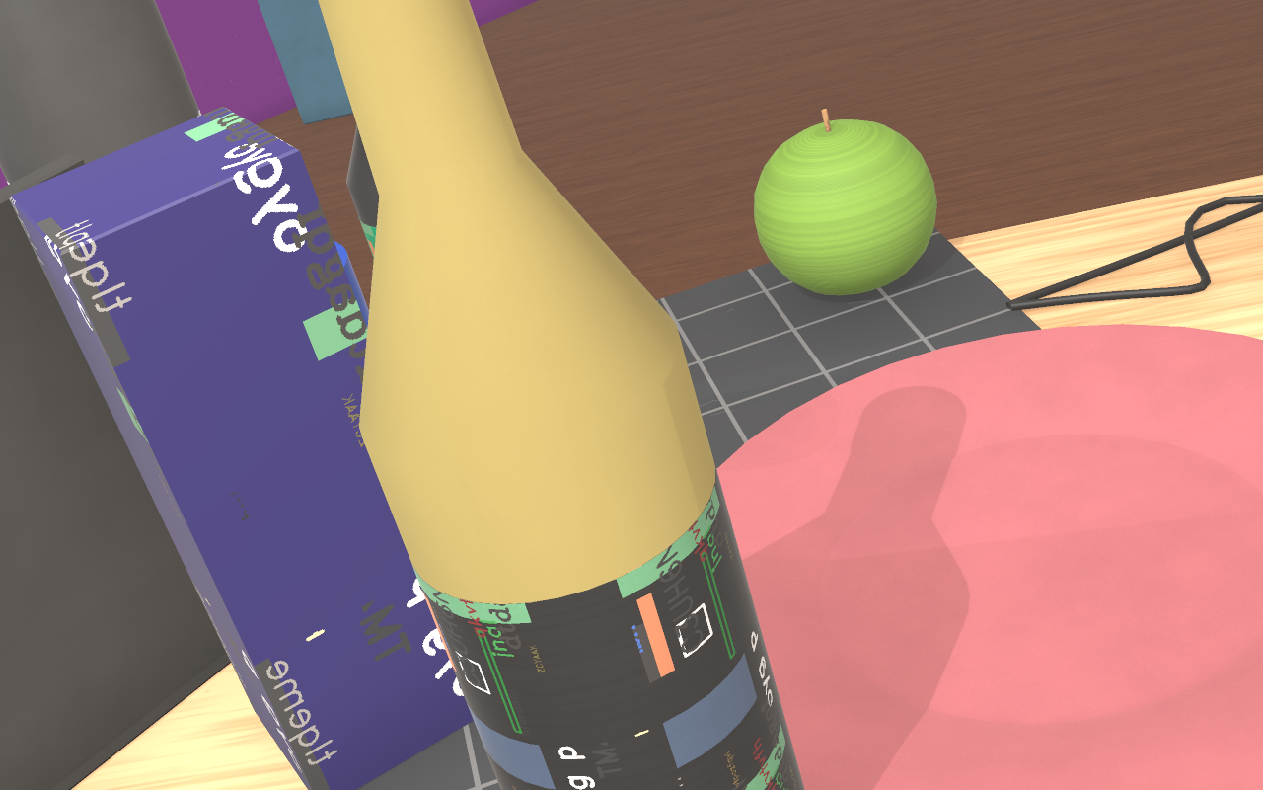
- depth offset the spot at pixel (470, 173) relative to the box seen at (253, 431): -15.8 cm
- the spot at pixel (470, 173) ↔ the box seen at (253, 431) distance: 18.6 cm
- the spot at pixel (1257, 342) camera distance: 62.1 cm
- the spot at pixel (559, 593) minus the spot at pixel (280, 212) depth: -11.7 cm
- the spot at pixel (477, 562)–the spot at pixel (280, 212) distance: 16.2 cm
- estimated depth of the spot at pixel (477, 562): 36.5 cm
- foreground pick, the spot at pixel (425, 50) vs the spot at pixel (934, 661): The spot at pixel (425, 50)
